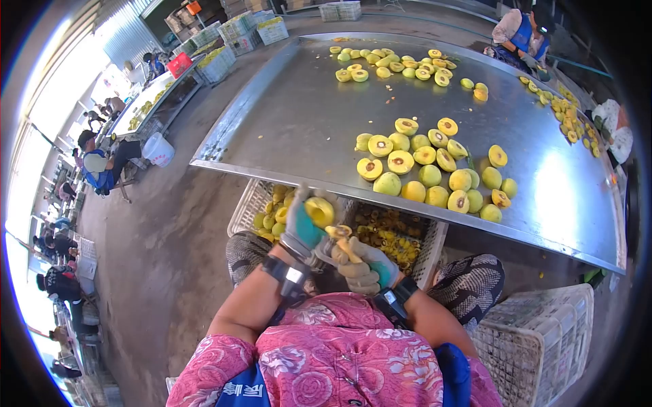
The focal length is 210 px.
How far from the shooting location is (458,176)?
0.425 meters

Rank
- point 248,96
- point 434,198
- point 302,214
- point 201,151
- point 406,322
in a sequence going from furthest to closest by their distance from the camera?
1. point 248,96
2. point 201,151
3. point 434,198
4. point 302,214
5. point 406,322

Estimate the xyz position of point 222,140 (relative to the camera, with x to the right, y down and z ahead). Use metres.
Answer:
(-0.410, -0.286, 0.737)

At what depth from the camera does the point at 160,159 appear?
1.364m

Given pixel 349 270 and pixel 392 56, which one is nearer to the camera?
pixel 349 270

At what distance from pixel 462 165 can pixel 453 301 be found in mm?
378

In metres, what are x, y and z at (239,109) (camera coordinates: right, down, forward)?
(-0.373, -0.447, 0.793)

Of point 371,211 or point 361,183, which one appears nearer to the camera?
point 361,183

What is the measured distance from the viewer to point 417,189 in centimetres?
45.8

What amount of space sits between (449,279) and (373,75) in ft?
2.576

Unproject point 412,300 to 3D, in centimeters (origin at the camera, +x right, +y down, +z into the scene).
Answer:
(16.2, 16.4, 33.0)

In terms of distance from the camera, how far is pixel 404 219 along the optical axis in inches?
33.20

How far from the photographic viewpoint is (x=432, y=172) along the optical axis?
462mm

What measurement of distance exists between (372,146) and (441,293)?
398 mm

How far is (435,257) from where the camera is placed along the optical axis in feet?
1.717

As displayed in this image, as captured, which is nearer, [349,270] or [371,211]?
[349,270]

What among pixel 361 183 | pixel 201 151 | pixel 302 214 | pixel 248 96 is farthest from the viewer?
pixel 248 96

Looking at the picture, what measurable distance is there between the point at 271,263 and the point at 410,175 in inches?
16.08

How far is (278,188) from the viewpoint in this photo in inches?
34.35

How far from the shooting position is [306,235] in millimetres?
399

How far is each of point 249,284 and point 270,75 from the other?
3.258 ft

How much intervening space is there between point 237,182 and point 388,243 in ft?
2.968

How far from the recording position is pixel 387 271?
0.359 meters
